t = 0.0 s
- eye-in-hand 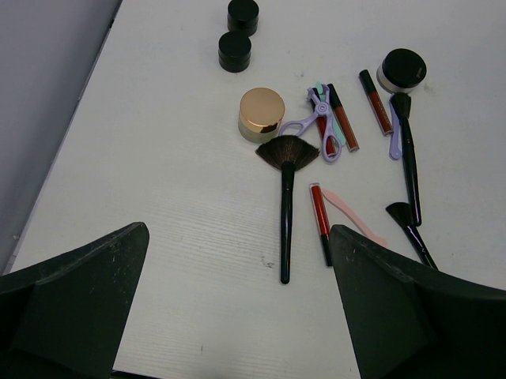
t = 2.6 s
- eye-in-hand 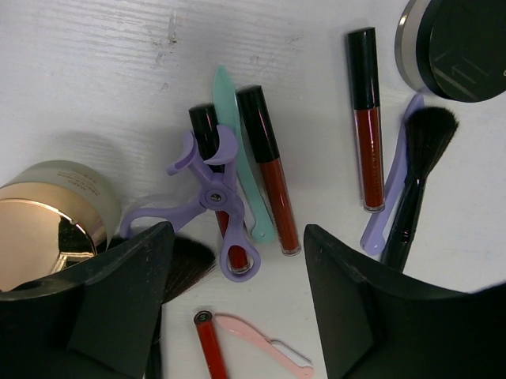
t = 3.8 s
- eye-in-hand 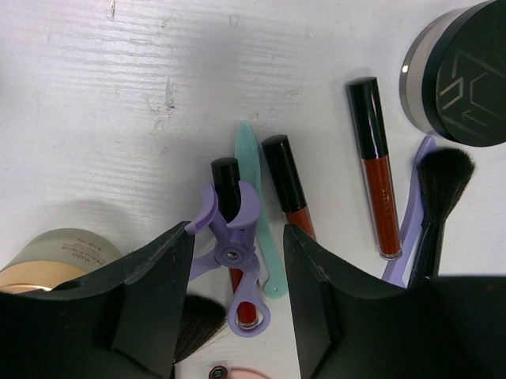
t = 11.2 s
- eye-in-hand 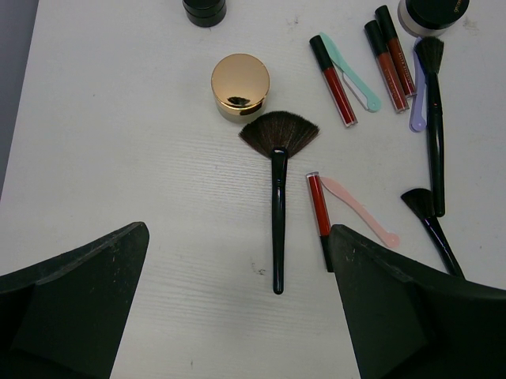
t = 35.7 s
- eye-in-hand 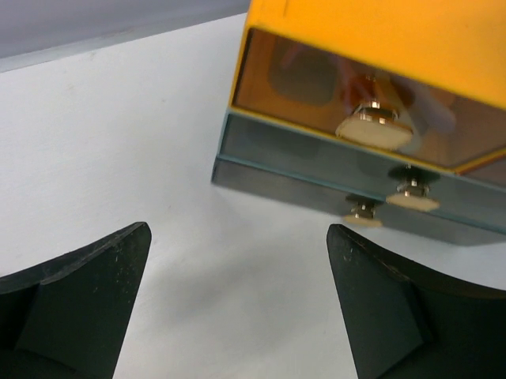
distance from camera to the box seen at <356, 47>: 5.2 inches
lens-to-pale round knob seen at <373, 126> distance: 6.3 inches
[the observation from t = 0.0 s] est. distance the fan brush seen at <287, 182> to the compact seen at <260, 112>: 3.6 inches
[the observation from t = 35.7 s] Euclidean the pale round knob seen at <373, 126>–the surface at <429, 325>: 4.6 inches
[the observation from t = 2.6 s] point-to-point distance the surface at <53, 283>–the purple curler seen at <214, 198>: 3.4 inches
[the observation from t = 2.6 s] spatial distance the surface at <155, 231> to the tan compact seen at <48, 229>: 1.7 inches
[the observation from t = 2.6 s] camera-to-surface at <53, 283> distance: 2.9 inches
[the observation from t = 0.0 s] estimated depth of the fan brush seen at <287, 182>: 15.1 inches
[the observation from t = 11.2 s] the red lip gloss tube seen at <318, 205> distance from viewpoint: 12.3 inches
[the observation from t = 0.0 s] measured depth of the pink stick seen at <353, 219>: 15.1 inches
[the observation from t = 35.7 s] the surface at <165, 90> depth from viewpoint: 14.4 inches
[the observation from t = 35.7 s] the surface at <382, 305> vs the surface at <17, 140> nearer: the surface at <382, 305>
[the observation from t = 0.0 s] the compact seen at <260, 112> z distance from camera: 14.6 inches
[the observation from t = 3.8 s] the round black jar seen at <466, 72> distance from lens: 5.1 inches
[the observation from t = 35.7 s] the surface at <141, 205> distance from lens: 12.8 inches
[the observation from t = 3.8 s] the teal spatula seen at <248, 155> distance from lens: 6.0 inches
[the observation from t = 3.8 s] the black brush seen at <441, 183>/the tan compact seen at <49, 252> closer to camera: the tan compact
